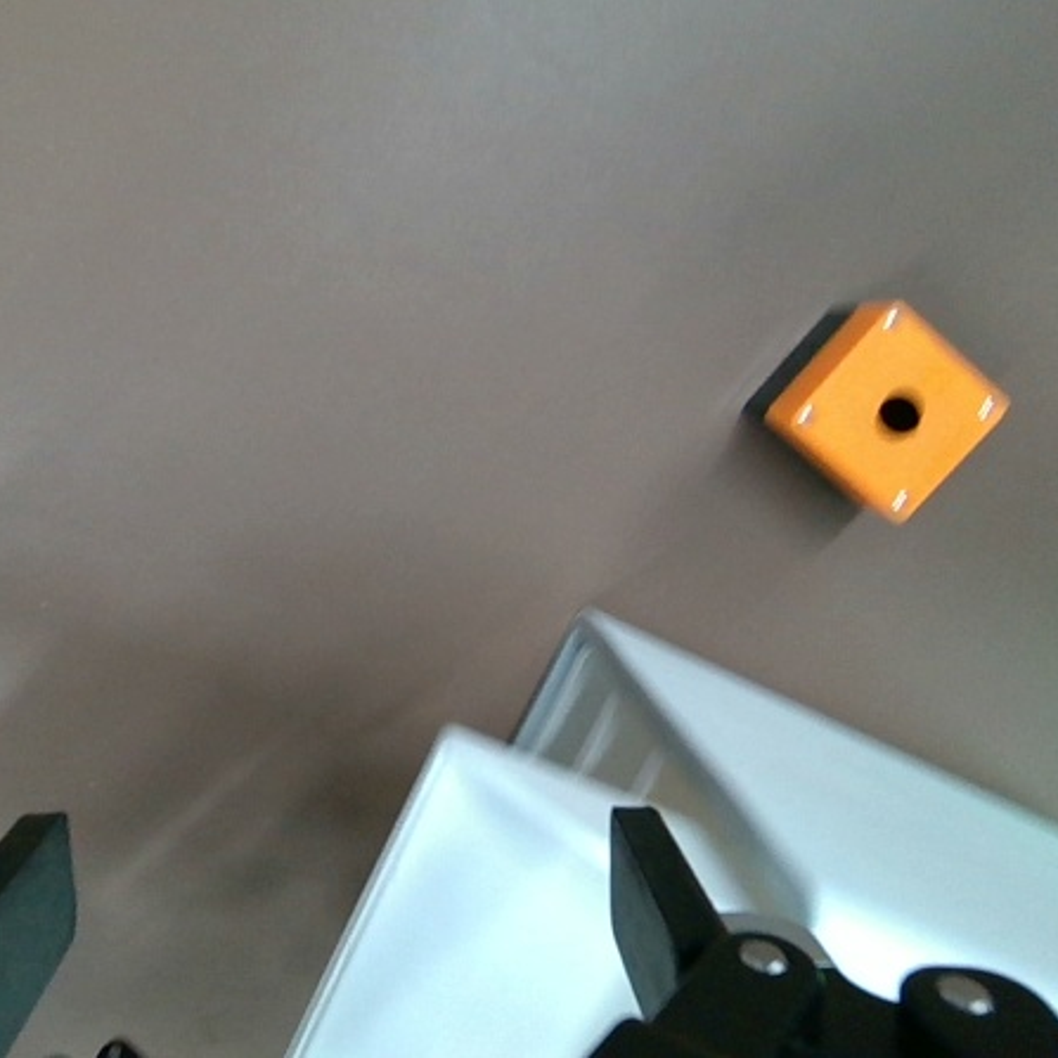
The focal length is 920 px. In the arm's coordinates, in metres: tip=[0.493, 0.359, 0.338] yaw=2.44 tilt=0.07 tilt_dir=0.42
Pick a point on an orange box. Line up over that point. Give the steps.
Orange box: at (886, 408)
Spot straight below the gripper: (394, 491)
Error right in the image ≈ 0.242 m
Error up in the image ≈ 0.046 m
Image right, in the arm's axes = (cos(yaw), sin(yaw)) = (cos(2.44), sin(2.44)) = (-0.764, 0.645)
Image up, in the arm's axes = (-sin(yaw), cos(yaw)) = (-0.645, -0.764)
Move = error right × image right + error up × image up = 0.242 × (-0.764, 0.645) + 0.046 × (-0.645, -0.764) = (-0.215, 0.121) m
Goal = tip + move = (0.493, 0.359) + (-0.215, 0.121) = (0.278, 0.480) m
Length of the move = √((-0.215)² + 0.121²) = 0.247 m
Lined up to begin with (within 0.02 m)? 0.247 ≥ 0.02, so no
